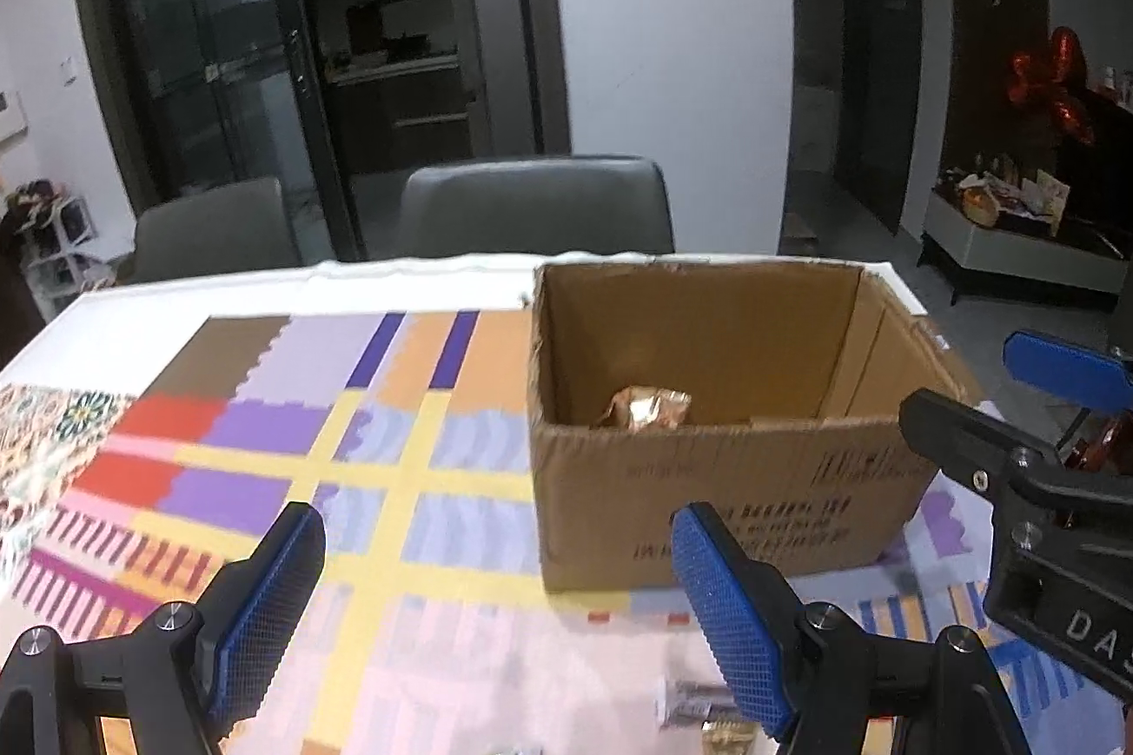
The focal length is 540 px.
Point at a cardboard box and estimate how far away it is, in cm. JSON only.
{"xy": [796, 362], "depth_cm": 35.0}
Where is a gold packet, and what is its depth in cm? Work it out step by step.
Position in the image: (641, 406)
Opposite edges: (609, 408), (689, 408)
Size in the image = 689 - 609 = 80 px
Physical size ≈ 5.4 cm
Distance from the camera = focal length × physical size / size in the image = 540 × 5.4 / 80 = 36.5 cm
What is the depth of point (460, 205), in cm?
70.5
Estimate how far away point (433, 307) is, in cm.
60.7
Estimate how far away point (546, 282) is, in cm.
33.0
